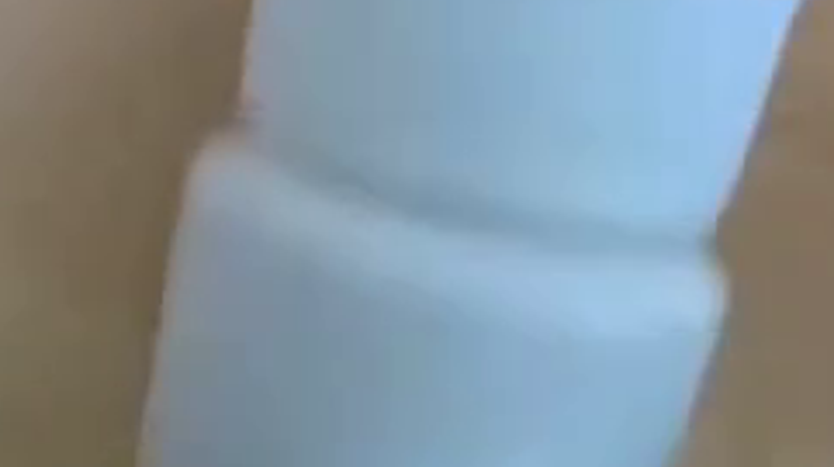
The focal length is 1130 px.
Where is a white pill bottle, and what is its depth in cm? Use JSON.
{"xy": [434, 454], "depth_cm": 7.7}
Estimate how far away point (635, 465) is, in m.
0.084
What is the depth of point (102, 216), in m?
0.108
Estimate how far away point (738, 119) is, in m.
0.080
